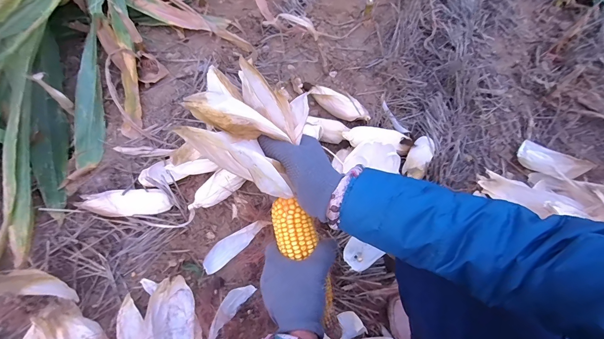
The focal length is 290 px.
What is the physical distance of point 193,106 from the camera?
11.72 inches

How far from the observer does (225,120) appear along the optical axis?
12.25 inches

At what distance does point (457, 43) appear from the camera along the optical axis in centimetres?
110.0

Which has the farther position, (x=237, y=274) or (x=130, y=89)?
(x=130, y=89)

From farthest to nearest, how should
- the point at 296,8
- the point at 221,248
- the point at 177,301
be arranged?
the point at 296,8, the point at 221,248, the point at 177,301

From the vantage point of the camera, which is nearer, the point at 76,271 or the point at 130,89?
the point at 76,271

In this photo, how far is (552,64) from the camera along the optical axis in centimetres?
112.1

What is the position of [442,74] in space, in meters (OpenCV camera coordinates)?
(0.491, -0.334, 1.018)

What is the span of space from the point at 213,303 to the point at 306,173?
493 mm

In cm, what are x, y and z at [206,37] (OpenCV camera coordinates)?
(-35.9, -49.6, 108.9)

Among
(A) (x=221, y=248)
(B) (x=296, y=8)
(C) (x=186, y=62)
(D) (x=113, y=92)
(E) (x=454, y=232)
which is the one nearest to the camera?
(E) (x=454, y=232)

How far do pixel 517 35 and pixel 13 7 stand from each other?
1703 millimetres

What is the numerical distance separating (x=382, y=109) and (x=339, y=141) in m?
0.20

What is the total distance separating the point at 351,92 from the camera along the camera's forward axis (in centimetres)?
100.5

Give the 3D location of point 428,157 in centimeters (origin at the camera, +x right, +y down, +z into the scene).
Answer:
(35.2, -3.4, 80.8)

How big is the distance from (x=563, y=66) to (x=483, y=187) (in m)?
0.77

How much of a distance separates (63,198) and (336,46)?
38.77 inches

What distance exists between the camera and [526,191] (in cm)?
69.1

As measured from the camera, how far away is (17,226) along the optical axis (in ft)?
2.11

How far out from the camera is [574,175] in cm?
83.8

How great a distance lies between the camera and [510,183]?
71.6cm

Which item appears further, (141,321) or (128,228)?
(128,228)

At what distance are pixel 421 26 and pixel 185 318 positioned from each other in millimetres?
1294
